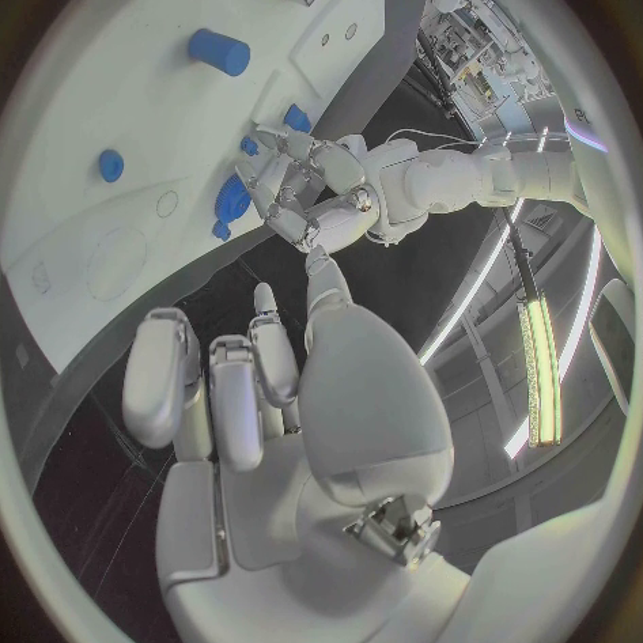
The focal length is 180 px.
> Please report the distance between the lens and the point at <219, 154>. [mm] Answer in JSON.
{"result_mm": 141}
> Checking: how far is the point at <192, 148> from my camera right now (mm)? Answer in JSON.
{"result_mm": 108}
> Please compute the straight-line distance between the point at <460, 431> and the point at <426, 231>. [mm] Answer in JSON.
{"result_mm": 2285}
> Who's closer to the camera, the point at <426, 231> or the point at <460, 431>? Answer in JSON.
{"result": "point at <426, 231>"}
